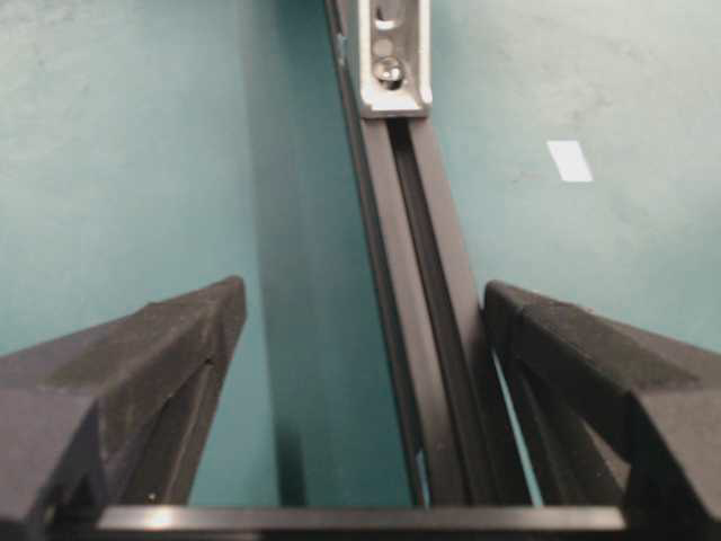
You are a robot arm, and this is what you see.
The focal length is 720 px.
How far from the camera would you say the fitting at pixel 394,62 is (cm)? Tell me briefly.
The range from the camera to the fitting at pixel 394,62 is 19.3 cm.
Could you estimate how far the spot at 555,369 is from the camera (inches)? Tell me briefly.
The camera is separated from the spot at 555,369 by 4.6 in.
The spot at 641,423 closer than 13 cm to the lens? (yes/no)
Yes
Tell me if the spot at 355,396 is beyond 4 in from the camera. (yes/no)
Yes
